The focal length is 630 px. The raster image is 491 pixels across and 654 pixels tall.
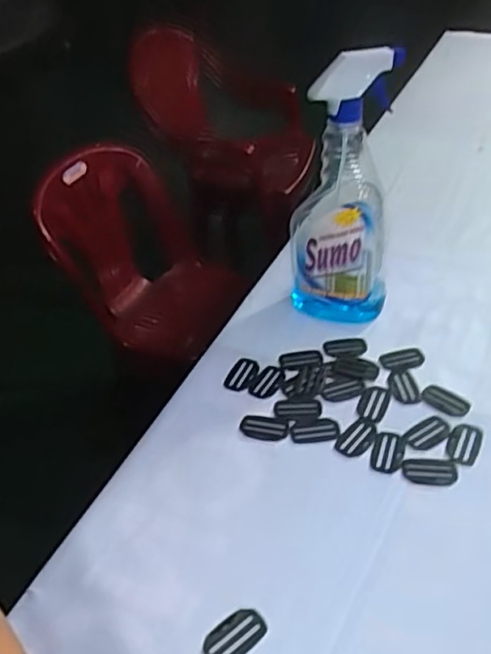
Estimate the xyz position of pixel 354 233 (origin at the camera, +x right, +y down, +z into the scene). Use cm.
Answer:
(11.3, -9.7, 65.3)

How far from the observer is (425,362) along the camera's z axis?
25.86 inches

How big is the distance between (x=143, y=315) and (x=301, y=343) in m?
0.792

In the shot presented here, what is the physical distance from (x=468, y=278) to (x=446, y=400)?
20.3 centimetres

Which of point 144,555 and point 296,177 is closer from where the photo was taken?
point 144,555

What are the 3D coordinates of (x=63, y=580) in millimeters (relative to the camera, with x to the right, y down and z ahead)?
(-139, 194, 485)

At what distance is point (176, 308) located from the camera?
1443mm

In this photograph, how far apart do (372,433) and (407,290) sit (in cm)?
22.3

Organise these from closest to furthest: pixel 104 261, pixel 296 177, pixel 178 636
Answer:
1. pixel 178 636
2. pixel 104 261
3. pixel 296 177

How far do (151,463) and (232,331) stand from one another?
190mm

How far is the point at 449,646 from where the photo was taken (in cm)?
43.3

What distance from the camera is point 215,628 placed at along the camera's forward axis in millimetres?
447

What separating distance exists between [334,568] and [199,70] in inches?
69.91

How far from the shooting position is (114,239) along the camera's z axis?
143.6 centimetres

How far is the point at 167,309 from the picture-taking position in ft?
4.691

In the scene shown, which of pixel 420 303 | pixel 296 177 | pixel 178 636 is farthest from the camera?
pixel 296 177

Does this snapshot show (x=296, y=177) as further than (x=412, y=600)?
Yes

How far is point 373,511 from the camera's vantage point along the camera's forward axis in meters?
0.521

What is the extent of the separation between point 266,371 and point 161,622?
276 mm

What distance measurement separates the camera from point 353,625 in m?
0.449

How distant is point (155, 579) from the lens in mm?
484

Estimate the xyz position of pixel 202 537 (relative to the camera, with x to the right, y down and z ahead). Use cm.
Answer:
(-3.4, 17.1, 51.2)

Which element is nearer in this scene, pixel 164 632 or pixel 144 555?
pixel 164 632
